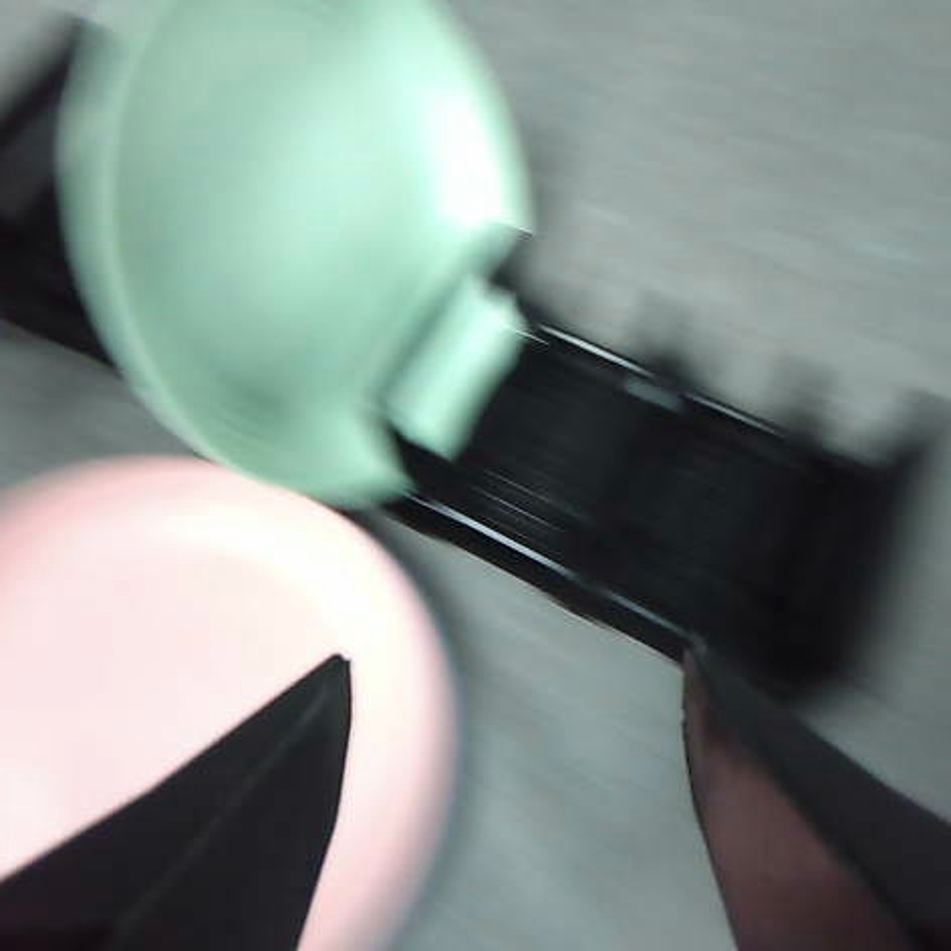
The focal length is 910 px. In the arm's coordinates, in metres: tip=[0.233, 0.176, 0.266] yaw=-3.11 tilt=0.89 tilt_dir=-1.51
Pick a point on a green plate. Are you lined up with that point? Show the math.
Green plate: pixel (295, 196)
Where the gripper would land if lowered vertically: (536, 874)
Error right in the picture ≈ -0.090 m
Error up in the picture ≈ 0.227 m
Picture right, in the arm's axes = (cos(yaw), sin(yaw)) = (cos(-3.11), sin(-3.11)) = (-1.000, -0.032)
Picture up, in the arm's axes = (-sin(yaw), cos(yaw)) = (0.032, -1.000)
Move = error right · picture right + error up · picture up = -0.090 · (-1.000, -0.032) + 0.227 · (0.032, -1.000) = (0.097, -0.224) m
Target = tip + move = (0.233, 0.176) + (0.097, -0.224) = (0.330, -0.048) m
Length of the move = √(0.097² + (-0.224)²) = 0.244 m
Lined up (within 0.02 m)? 0.244 ≥ 0.02, so no
